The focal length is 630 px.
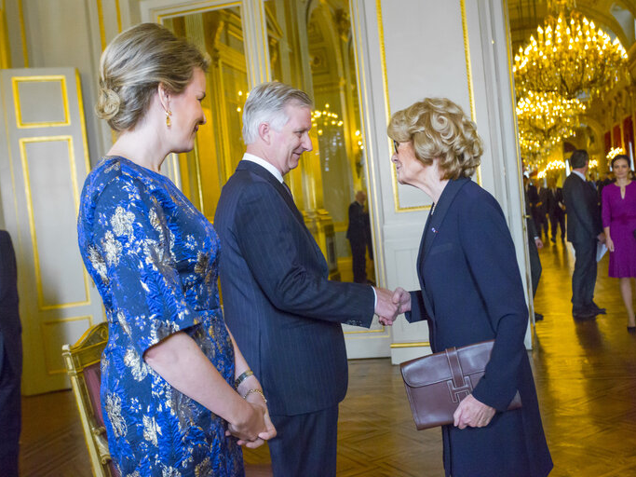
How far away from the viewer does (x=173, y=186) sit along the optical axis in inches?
52.0

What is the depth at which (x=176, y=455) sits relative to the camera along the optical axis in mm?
1227

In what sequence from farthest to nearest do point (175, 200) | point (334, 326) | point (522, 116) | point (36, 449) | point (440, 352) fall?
point (522, 116) > point (36, 449) > point (334, 326) > point (440, 352) > point (175, 200)

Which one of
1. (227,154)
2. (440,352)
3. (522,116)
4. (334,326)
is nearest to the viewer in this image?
(440,352)

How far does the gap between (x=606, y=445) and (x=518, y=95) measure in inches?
542

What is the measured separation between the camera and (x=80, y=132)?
18.4 ft

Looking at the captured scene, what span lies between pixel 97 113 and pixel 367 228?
4.57 m

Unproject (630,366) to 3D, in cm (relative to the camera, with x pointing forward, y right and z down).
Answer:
(450, 227, 93)

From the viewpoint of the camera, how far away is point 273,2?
582 centimetres

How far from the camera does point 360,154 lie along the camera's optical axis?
5.83 meters

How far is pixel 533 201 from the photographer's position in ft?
47.8

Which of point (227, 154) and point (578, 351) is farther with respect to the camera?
point (227, 154)

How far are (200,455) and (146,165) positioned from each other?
1.97ft

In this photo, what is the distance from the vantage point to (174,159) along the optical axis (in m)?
5.94

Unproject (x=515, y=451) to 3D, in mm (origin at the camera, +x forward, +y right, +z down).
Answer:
(1627, 516, 556)

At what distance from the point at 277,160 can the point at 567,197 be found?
199 inches

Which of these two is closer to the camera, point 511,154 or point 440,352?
point 440,352

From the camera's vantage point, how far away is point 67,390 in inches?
223

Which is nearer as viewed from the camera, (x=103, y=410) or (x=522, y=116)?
(x=103, y=410)

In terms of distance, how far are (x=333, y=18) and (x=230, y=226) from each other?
4.46 meters

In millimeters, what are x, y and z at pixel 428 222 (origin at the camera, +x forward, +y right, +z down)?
(1769, 314, -46)

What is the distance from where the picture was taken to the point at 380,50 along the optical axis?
16.6ft

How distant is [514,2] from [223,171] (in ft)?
37.7
